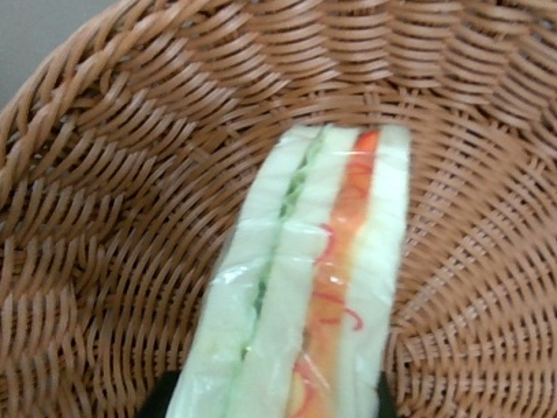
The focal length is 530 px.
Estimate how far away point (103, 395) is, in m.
0.22
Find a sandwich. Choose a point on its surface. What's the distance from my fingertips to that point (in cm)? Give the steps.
Where the fingertips would meet: pixel (277, 395), depth ≈ 16.3 cm
Sandwich: pixel (306, 299), depth ≈ 14.7 cm
Forward = object depth - fingertip depth = 14.7 - 16.3 = -1.6 cm
Right of the fingertips ≈ 0.9 cm
Down from the fingertips ≈ -3.2 cm
Total distance = √(forward² + right² + down²) = √((-1.6)² + 0.9² + (-3.2)²) = 3.7 cm
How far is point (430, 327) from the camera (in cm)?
21.6
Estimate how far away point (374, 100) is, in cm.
20.7
